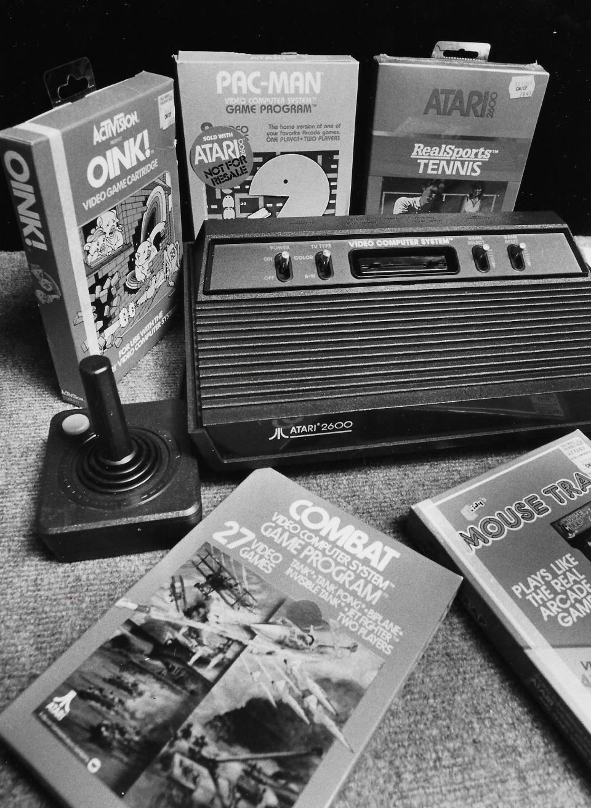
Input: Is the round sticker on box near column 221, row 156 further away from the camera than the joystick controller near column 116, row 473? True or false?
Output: True.
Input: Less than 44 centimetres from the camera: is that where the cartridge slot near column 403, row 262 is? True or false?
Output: False.
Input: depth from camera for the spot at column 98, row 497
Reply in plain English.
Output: Seen from the camera, the spot at column 98, row 497 lies at a depth of 56.9 centimetres.
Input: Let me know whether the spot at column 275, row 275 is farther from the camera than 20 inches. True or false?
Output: True.
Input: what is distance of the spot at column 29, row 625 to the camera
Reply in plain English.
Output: The camera sees the spot at column 29, row 625 at a depth of 54.5 centimetres.
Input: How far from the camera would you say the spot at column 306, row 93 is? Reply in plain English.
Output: The camera sees the spot at column 306, row 93 at a depth of 69.9 centimetres.
